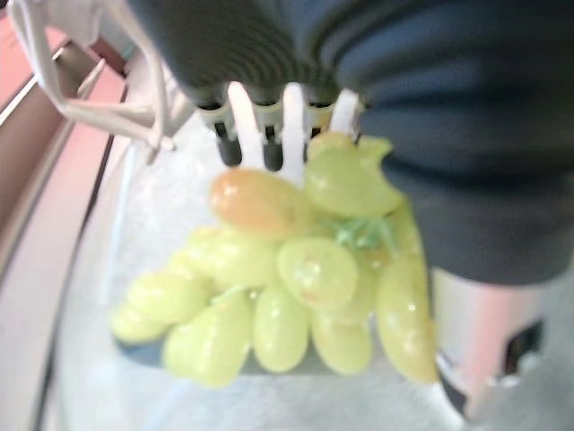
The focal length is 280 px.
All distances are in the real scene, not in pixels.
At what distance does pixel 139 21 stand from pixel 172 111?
24.0 cm

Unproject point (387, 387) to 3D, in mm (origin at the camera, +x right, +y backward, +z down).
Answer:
(38, -113, 63)

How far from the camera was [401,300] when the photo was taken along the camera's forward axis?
0.363ft

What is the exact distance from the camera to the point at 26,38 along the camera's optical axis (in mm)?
213

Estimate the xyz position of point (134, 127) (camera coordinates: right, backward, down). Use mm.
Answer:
(-158, -276, -102)

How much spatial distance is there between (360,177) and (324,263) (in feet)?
0.127

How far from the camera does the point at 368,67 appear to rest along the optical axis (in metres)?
0.050

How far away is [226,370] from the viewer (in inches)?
5.01

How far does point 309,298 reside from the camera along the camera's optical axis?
117mm

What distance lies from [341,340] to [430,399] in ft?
0.124

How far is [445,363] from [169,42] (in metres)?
0.101

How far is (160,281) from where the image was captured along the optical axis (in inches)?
5.93

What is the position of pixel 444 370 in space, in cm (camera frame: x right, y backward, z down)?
(3.8, -7.1, 3.5)

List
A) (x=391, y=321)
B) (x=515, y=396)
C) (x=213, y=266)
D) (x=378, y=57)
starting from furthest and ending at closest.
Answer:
(x=213, y=266) → (x=391, y=321) → (x=515, y=396) → (x=378, y=57)

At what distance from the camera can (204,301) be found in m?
0.144

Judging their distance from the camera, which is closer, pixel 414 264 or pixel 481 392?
pixel 481 392

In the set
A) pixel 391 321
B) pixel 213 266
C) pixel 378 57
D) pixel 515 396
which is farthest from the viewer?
pixel 213 266

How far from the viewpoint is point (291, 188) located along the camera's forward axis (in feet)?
0.433

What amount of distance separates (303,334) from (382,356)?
0.035 metres

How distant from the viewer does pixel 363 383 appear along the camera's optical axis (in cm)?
11.8

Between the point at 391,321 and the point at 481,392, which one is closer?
the point at 481,392

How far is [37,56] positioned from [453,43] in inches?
12.25
